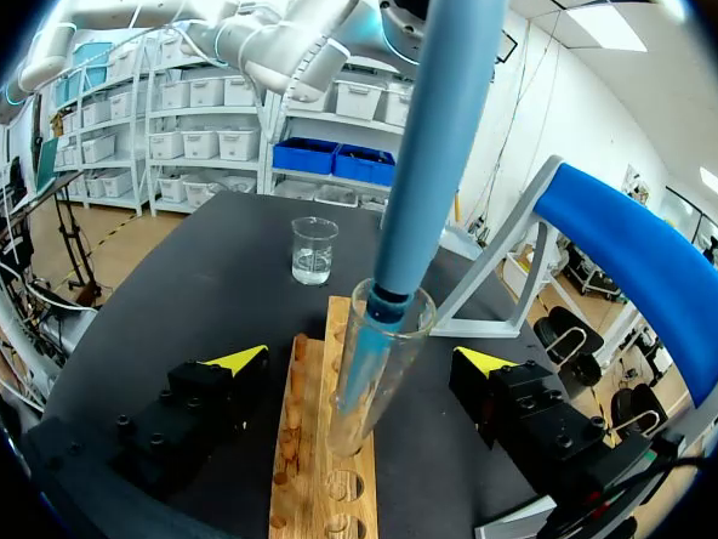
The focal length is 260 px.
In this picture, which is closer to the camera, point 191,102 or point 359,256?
point 359,256

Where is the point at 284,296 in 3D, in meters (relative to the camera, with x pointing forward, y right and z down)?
(0.344, -0.103, 0.038)

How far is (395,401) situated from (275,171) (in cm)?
169.9

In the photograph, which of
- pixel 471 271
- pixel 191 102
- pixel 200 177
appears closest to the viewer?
pixel 471 271

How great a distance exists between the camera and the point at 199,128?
1736 mm

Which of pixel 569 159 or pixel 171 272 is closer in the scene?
pixel 171 272

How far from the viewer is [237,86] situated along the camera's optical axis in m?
1.282

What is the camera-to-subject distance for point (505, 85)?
163.7 cm

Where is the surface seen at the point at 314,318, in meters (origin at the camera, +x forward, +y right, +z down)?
(0.324, -0.057, 0.064)

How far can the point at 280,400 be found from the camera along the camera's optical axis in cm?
22.3

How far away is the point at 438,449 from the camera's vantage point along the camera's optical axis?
20.0 centimetres

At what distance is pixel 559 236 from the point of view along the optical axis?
7.850 ft

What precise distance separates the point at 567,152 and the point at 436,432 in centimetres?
323.1

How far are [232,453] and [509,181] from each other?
9.385ft

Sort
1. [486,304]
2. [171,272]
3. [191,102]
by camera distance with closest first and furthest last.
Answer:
1. [171,272]
2. [486,304]
3. [191,102]

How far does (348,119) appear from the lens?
1.424m

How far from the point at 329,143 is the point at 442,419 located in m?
2.140

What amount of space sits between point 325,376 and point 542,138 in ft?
9.783

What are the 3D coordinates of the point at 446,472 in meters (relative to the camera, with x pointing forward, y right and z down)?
(0.178, 0.083, 0.198)

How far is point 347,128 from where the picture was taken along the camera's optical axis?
193.5cm

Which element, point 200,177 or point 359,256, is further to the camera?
point 200,177

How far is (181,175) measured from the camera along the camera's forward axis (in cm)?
184.7

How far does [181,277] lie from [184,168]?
2.239 m
